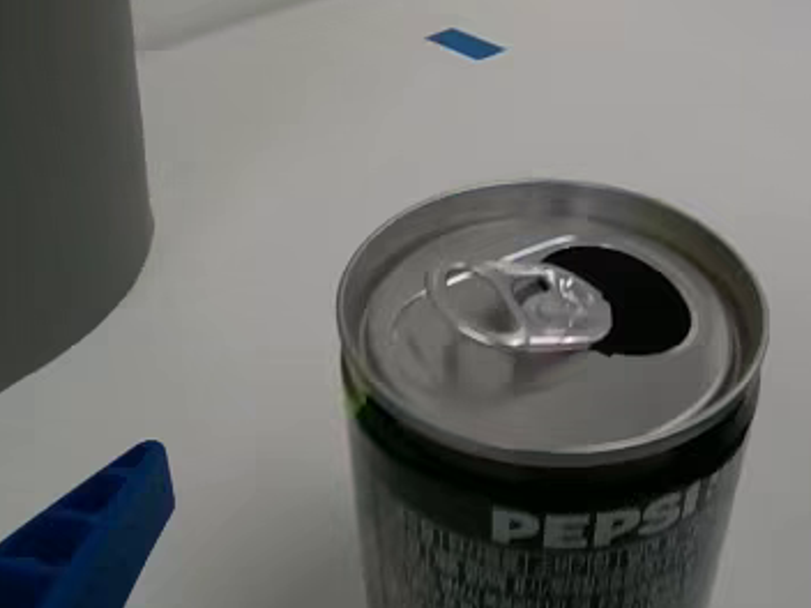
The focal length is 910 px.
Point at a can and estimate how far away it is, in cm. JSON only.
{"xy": [549, 441], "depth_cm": 9.3}
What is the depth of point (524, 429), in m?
0.095
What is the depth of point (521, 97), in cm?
39.4
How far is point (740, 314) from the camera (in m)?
0.111
